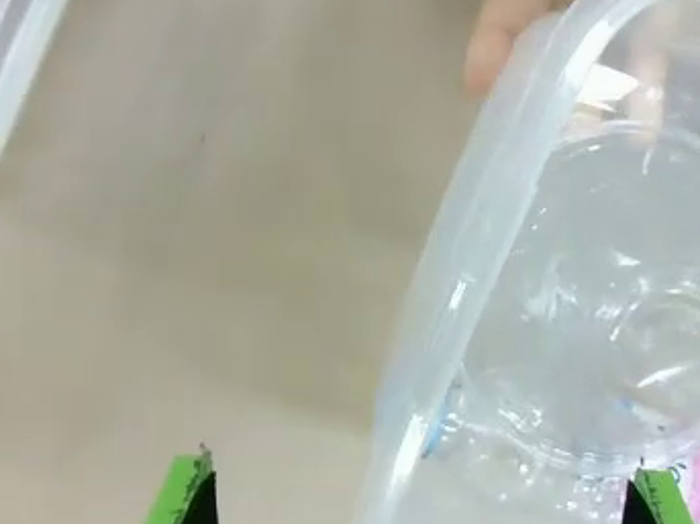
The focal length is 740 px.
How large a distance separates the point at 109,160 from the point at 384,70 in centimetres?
12.8

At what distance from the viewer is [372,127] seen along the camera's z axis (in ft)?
1.073

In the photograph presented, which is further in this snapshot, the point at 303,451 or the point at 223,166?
the point at 303,451

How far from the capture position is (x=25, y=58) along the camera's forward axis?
29.6cm

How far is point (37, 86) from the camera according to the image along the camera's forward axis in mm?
300

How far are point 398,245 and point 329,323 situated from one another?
4.9cm

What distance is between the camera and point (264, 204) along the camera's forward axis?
32.8 cm

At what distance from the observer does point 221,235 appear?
32.9 cm

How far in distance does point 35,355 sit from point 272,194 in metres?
0.136

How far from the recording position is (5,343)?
0.325m

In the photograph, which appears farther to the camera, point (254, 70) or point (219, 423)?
point (219, 423)

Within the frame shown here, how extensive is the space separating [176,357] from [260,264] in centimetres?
6.0

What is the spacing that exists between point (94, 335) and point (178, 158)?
3.60 inches

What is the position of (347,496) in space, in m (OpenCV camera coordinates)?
(-0.002, 0.121, 0.370)

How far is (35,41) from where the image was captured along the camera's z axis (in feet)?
0.968

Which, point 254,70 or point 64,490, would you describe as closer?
point 254,70

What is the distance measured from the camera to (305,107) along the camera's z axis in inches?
12.61

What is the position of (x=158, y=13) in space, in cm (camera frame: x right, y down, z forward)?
(-8.3, -10.8, 30.1)

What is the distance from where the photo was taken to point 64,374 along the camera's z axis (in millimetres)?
333

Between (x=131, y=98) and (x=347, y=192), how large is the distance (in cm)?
10.5

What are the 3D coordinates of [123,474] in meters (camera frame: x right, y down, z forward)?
(-0.114, 0.105, 0.349)
